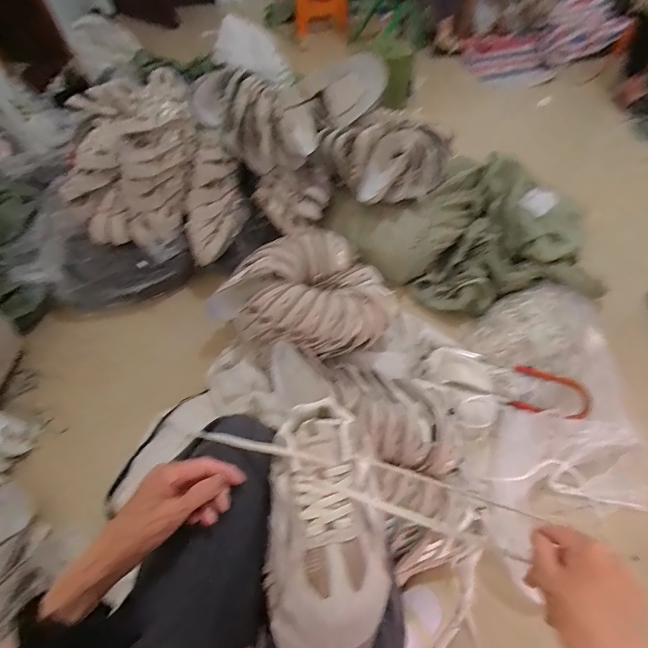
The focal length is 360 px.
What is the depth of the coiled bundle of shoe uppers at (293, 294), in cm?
94.2
